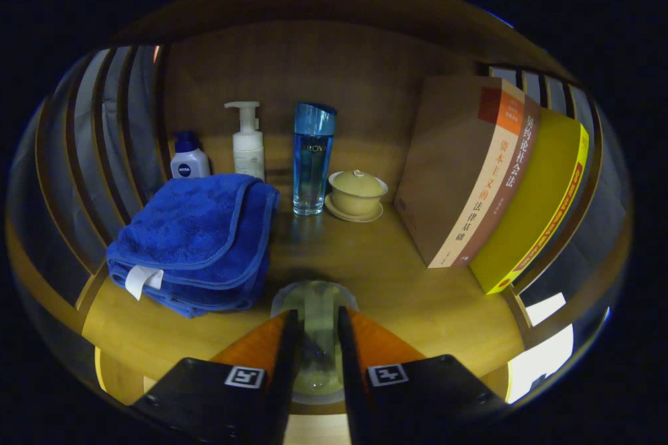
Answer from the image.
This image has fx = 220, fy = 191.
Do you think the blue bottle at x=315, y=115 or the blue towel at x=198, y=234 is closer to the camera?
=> blue towel
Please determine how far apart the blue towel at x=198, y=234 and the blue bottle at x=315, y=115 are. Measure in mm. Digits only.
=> 217
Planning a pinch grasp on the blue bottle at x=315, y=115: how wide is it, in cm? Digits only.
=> 5.0
